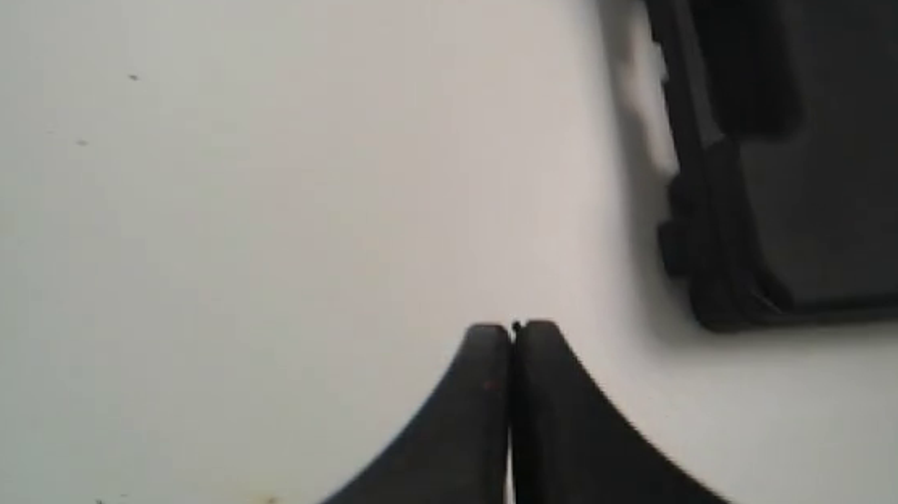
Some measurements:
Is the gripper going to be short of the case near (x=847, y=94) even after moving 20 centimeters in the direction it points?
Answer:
yep
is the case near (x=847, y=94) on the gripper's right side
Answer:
yep
